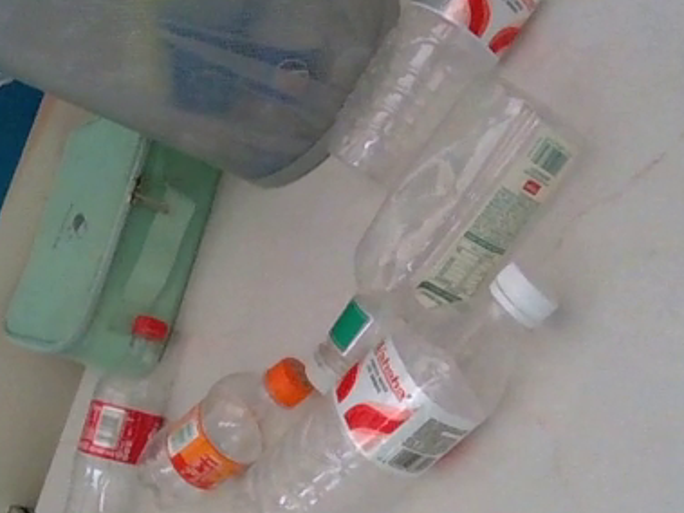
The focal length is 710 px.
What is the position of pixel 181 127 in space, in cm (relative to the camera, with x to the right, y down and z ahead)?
(-12.2, -9.7, 54.6)

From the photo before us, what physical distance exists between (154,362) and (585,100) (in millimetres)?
428

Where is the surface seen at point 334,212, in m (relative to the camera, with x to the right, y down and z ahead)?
(-0.006, -0.033, 0.550)

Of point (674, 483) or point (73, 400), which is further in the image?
point (73, 400)

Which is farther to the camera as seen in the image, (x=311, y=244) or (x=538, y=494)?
(x=311, y=244)

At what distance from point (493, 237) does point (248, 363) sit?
0.826ft

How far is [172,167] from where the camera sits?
0.663m

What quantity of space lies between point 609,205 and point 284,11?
0.259 meters

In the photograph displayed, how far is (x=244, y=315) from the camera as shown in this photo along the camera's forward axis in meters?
0.586

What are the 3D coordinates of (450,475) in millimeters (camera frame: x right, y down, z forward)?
(60, 121, 385)

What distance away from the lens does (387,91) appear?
0.459 meters

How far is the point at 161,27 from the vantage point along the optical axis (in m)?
0.469

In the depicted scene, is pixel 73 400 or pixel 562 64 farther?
pixel 73 400

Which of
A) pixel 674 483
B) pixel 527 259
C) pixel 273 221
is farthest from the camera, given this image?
pixel 273 221

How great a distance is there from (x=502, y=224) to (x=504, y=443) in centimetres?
11.6

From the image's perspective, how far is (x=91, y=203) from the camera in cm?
69.1

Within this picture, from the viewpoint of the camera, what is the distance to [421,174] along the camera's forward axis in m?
0.392

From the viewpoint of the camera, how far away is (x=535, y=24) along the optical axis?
46.9 centimetres

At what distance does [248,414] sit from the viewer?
47.1 centimetres

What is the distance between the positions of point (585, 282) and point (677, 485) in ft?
0.365

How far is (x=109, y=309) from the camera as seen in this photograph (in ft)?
2.034

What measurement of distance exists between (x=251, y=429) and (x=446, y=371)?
0.177m

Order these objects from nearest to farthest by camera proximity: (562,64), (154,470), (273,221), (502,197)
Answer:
(502,197) < (562,64) < (154,470) < (273,221)
